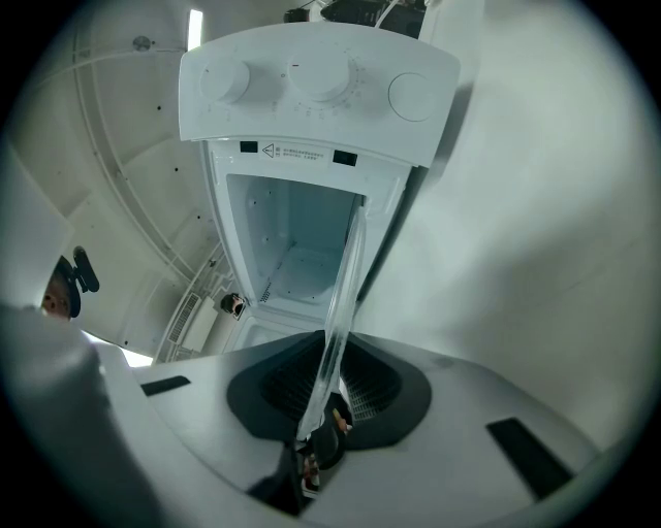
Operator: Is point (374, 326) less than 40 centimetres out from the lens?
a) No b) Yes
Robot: b
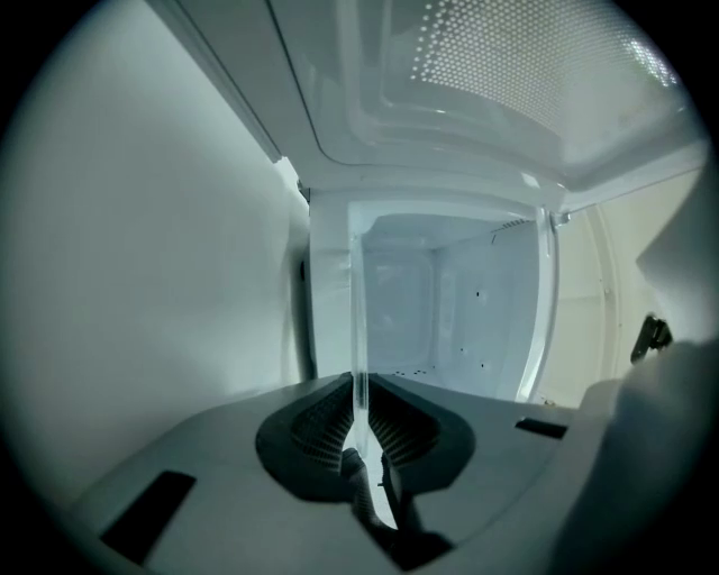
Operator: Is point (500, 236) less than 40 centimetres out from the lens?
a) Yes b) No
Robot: a
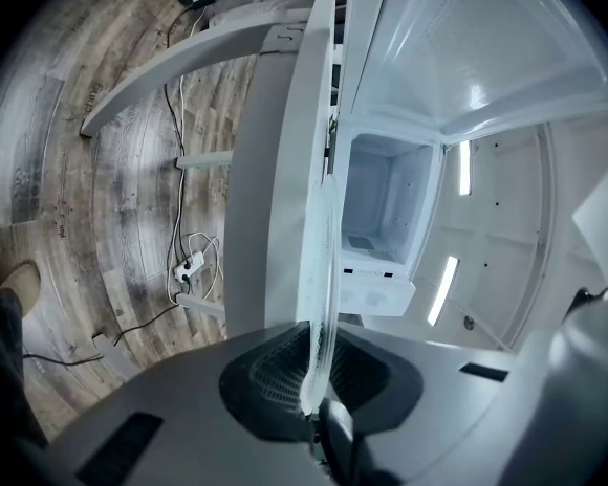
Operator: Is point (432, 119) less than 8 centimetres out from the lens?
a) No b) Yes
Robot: a
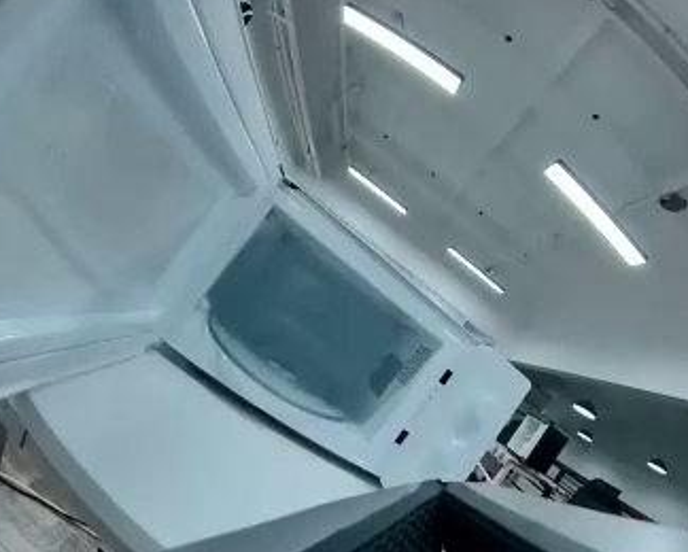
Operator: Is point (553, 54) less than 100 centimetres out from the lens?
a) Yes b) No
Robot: b
